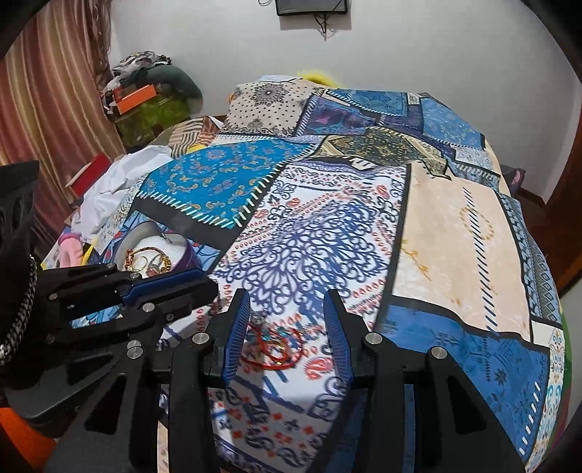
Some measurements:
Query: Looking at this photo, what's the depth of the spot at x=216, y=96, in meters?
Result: 1.40 meters
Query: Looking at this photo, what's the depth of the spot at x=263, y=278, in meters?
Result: 0.16 meters
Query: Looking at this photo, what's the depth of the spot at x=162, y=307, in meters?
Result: 0.11 meters
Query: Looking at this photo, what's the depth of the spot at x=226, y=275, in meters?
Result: 0.17 meters
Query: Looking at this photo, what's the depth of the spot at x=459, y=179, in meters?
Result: 0.25 meters
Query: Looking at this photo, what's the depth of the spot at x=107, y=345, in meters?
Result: 0.07 meters
